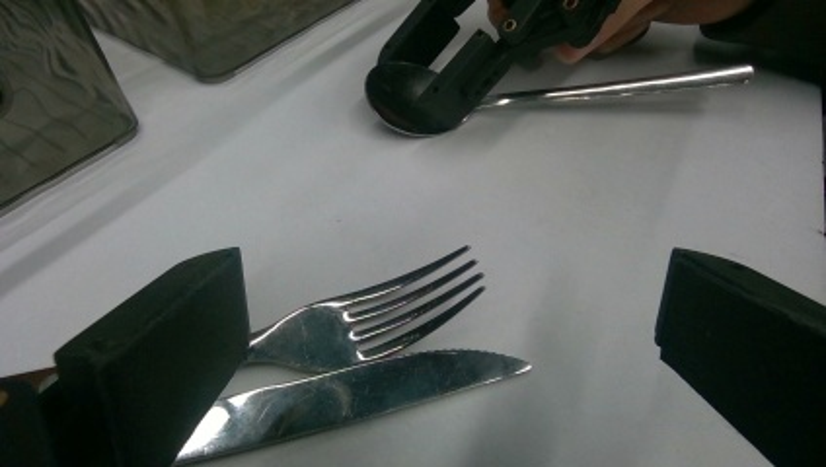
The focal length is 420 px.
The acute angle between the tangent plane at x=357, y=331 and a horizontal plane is 4 degrees.
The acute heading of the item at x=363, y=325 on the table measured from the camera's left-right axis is 21 degrees.
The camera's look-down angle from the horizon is 53 degrees.
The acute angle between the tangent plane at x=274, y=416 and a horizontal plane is 7 degrees.
